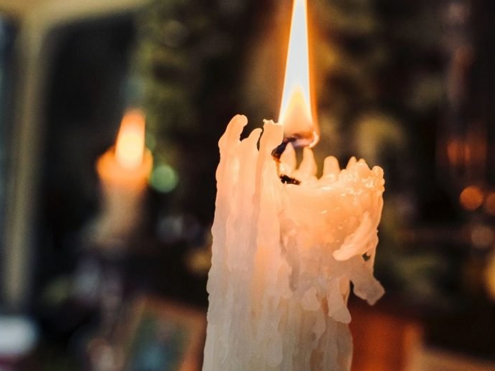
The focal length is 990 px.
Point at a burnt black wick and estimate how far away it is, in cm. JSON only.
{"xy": [278, 158], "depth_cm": 21.9}
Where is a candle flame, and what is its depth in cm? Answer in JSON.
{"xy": [131, 140], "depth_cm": 53.3}
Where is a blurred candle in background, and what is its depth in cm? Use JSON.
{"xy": [123, 182], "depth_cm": 54.5}
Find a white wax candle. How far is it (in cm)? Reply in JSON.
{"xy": [287, 260], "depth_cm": 21.6}
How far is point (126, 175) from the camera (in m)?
0.545
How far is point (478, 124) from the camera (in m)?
0.462
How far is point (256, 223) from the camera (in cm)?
21.6
